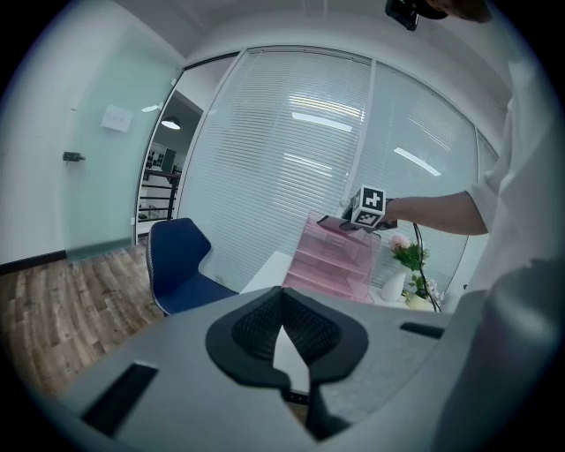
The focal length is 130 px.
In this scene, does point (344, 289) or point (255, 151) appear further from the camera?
point (255, 151)

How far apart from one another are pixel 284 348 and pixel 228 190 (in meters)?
0.834

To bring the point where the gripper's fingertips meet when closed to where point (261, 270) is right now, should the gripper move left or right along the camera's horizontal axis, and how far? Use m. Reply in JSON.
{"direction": "left", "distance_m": 0.088}

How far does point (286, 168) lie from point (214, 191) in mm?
493

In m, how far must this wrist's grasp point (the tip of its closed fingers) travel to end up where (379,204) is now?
0.287

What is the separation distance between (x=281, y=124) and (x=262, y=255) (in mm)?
820

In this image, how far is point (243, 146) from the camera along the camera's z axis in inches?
30.14

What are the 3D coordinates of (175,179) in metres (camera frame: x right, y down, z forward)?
(-1.736, -0.733, 1.774)

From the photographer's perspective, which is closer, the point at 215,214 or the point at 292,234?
the point at 292,234

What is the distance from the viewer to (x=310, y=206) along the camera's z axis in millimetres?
718

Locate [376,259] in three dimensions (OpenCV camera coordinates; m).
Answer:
(0.546, 0.205, 0.662)

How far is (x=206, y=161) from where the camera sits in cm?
82.1

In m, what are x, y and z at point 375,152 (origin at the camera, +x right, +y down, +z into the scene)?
(0.535, -0.413, 0.614)

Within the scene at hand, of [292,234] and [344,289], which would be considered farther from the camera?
[292,234]

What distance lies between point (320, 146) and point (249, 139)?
448 millimetres

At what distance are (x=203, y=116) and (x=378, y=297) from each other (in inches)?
65.96

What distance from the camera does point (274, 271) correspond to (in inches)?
21.30

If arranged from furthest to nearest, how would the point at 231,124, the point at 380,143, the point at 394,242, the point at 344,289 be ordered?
the point at 231,124
the point at 380,143
the point at 394,242
the point at 344,289

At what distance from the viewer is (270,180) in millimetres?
751

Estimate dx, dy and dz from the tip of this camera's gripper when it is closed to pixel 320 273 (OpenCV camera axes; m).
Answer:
(0.136, 0.131, 0.365)

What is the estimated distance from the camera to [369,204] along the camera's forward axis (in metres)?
0.272

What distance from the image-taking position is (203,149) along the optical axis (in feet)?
2.682

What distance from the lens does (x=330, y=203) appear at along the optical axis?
27.33 inches

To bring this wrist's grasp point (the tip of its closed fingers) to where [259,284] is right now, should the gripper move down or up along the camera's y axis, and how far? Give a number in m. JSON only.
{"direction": "down", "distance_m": 0.149}

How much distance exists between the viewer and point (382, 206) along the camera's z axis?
264 millimetres

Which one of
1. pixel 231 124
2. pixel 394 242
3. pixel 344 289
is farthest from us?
pixel 231 124

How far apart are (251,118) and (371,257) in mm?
1013
